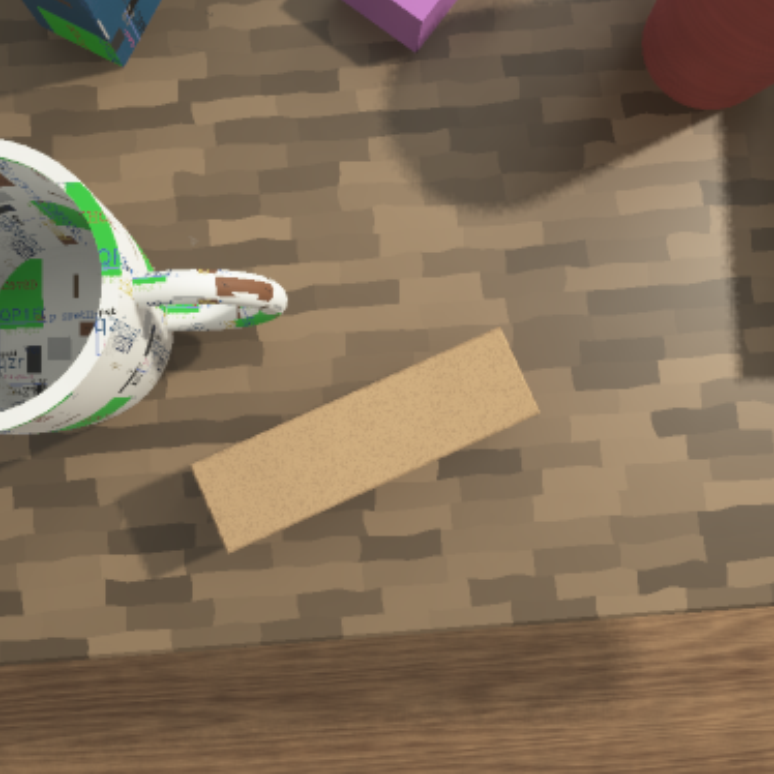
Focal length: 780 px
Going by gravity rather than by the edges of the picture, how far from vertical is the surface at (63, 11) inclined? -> 0 degrees
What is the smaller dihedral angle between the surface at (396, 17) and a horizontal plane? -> 89 degrees
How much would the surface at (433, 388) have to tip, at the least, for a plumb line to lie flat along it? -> 90 degrees
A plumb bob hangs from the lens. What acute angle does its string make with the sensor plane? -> 85 degrees
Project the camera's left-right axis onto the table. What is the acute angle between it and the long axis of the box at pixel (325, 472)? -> 24 degrees
